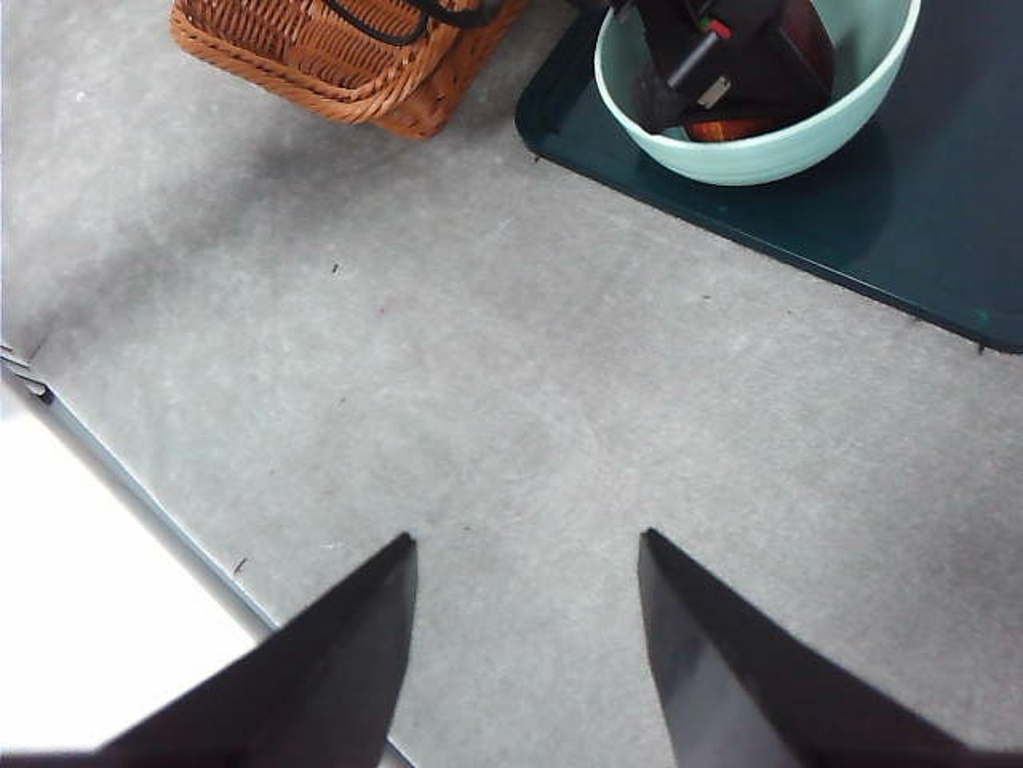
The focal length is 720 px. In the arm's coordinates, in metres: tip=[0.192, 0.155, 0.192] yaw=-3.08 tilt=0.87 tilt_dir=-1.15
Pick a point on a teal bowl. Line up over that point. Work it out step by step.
Teal bowl: pixel (871, 31)
Where the gripper would land: (696, 639)
Error right in the image ≈ 0.096 m
Error up in the image ≈ 0.223 m
Image right, in the arm's axes = (cos(yaw), sin(yaw)) = (cos(-3.08), sin(-3.08)) = (-0.998, -0.062)
Image up, in the arm's axes = (-sin(yaw), cos(yaw)) = (0.062, -0.998)
Move = error right · image right + error up · image up = 0.096 · (-0.998, -0.062) + 0.223 · (0.062, -0.998) = (-0.082, -0.229) m
New position = tip + move = (0.192, 0.155) + (-0.082, -0.229) = (0.110, -0.074) m
Distance to move = √((-0.082)² + (-0.229)²) = 0.243 m
Lined up already (within 0.02 m)? 0.243 ≥ 0.02, so no
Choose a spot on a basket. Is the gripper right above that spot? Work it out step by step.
Basket: pixel (296, 48)
Where the gripper would land: (696, 639)
Error right in the image ≈ -0.203 m
Error up in the image ≈ 0.340 m
Image right, in the arm's axes = (cos(yaw), sin(yaw)) = (cos(-3.08), sin(-3.08)) = (-0.998, -0.062)
Image up, in the arm's axes = (-sin(yaw), cos(yaw)) = (0.062, -0.998)
Move = error right · image right + error up · image up = -0.203 · (-0.998, -0.062) + 0.340 · (0.062, -0.998) = (0.224, -0.327) m
New position = tip + move = (0.192, 0.155) + (0.224, -0.327) = (0.416, -0.172) m
Distance to move = √(0.224² + (-0.327)²) = 0.396 m
Lined up (within 0.02 m)? 0.396 ≥ 0.02, so no
